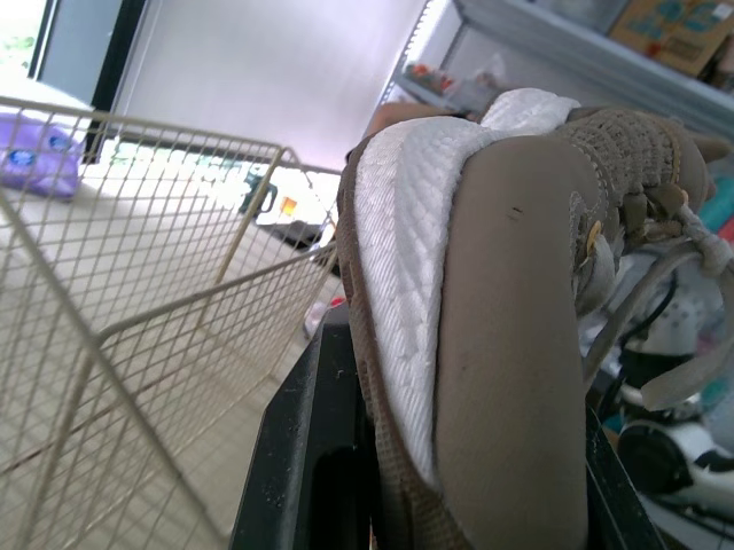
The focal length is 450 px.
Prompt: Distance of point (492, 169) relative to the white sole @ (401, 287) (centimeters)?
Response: 2.5 cm

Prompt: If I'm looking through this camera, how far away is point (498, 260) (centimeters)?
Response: 6.2 cm

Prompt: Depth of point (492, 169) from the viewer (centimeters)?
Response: 7.1 cm

